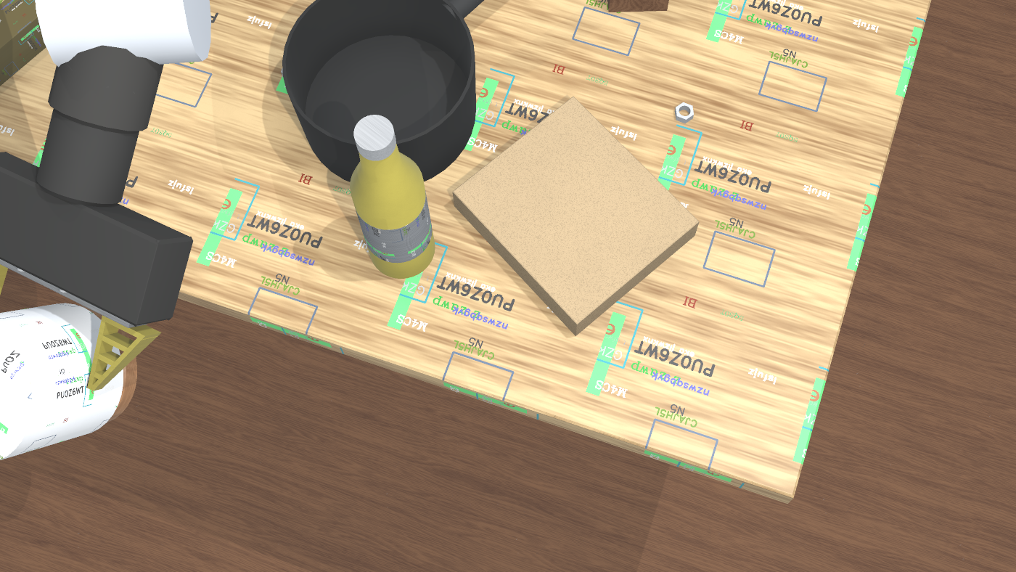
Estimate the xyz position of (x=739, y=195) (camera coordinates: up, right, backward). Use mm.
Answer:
(83, 213, -1192)

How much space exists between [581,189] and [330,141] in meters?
0.226

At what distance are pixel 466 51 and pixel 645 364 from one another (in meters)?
0.329

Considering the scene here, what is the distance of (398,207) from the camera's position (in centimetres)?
103.2

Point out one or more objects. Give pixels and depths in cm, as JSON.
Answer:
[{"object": "box", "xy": [575, 215], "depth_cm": 115.0}, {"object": "nut", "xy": [686, 108], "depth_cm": 121.9}]

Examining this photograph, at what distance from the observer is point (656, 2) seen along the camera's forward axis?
1.246m

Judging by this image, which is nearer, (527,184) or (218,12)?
(527,184)

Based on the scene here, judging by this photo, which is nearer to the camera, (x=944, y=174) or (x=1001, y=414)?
(x=1001, y=414)

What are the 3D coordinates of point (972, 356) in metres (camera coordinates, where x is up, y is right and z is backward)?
(-0.110, 0.720, -2.002)

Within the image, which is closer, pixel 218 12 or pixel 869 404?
pixel 218 12

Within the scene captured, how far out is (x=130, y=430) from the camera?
198.2 centimetres

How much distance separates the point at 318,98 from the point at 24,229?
484mm

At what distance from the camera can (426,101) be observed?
4.020ft

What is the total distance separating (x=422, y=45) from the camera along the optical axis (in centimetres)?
124.6

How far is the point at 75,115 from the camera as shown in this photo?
74.3 centimetres

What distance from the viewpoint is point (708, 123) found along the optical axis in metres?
1.218

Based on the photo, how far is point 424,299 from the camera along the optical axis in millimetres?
1161

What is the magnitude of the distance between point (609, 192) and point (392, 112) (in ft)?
0.737
